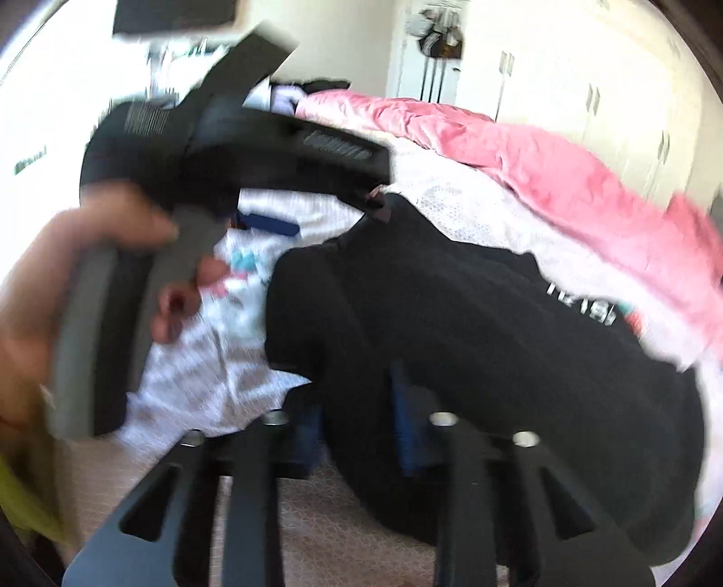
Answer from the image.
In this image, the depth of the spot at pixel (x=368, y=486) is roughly 9 centimeters.
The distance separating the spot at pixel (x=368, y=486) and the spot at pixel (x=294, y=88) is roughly 192 centimeters.
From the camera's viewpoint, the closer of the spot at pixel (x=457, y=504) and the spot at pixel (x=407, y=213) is the spot at pixel (x=457, y=504).
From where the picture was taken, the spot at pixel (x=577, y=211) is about 31 centimeters away.
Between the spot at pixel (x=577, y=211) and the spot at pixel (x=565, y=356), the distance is 29 centimeters.
